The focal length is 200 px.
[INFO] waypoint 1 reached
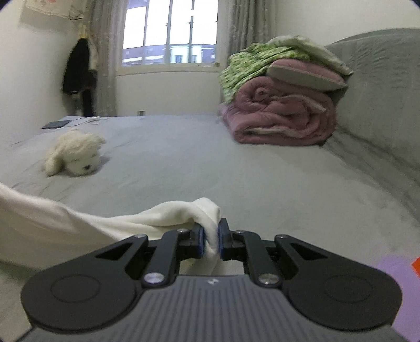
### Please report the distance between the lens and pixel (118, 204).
0.37 metres

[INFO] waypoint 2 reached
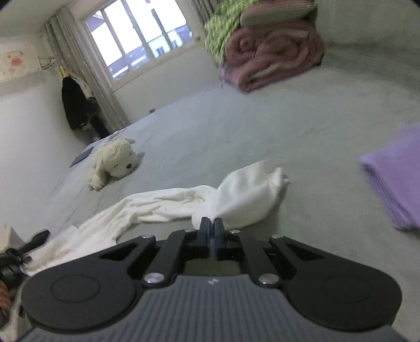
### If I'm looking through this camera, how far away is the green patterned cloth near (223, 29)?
0.79 metres

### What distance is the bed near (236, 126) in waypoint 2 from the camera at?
0.55 metres

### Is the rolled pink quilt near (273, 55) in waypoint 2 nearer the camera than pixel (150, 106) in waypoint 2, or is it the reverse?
The rolled pink quilt near (273, 55) in waypoint 2

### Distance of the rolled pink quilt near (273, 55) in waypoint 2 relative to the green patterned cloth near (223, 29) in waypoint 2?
0.30 metres

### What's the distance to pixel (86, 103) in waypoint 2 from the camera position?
2.05 metres

